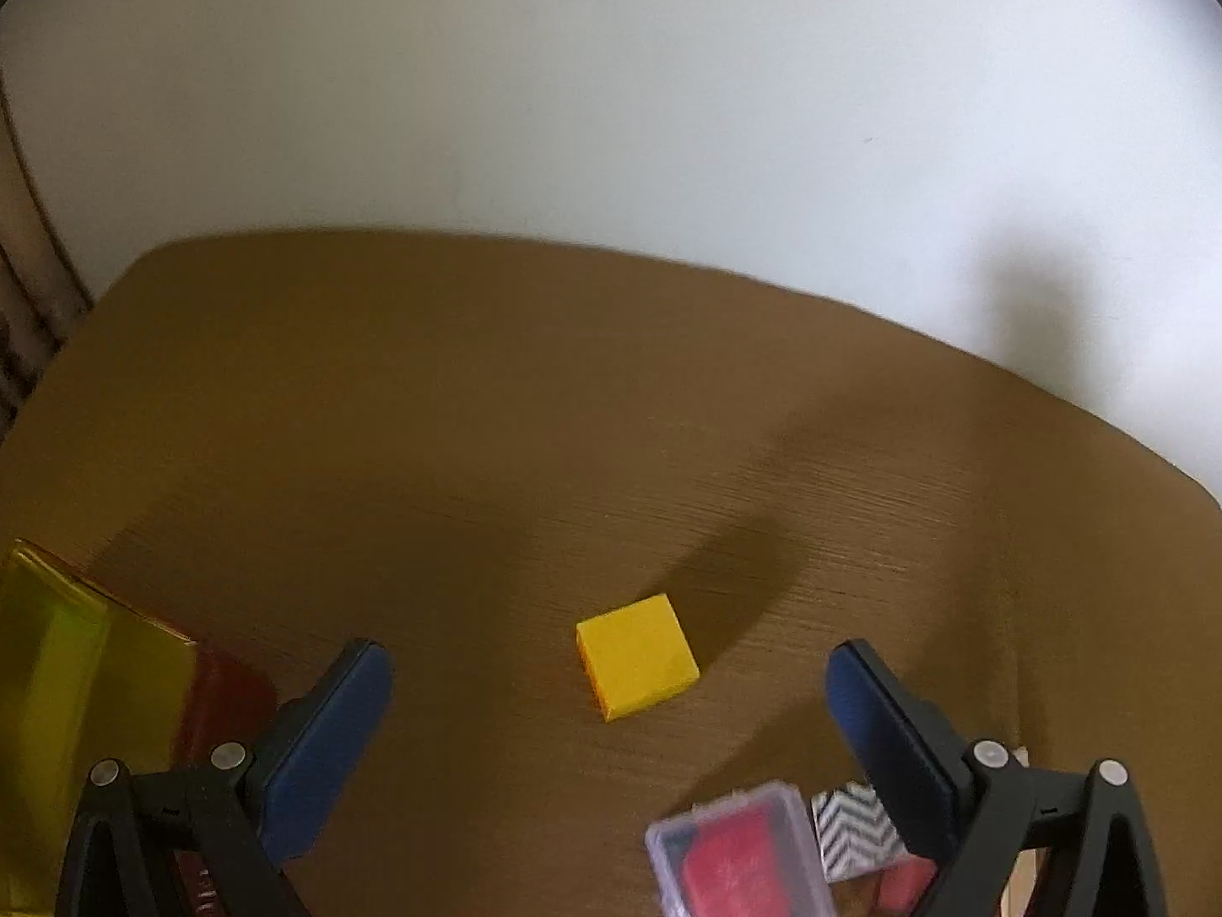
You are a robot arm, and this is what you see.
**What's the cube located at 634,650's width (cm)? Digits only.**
3.4

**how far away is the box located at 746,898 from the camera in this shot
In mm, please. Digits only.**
134

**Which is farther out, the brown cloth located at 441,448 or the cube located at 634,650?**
brown cloth

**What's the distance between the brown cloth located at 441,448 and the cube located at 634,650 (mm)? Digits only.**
129

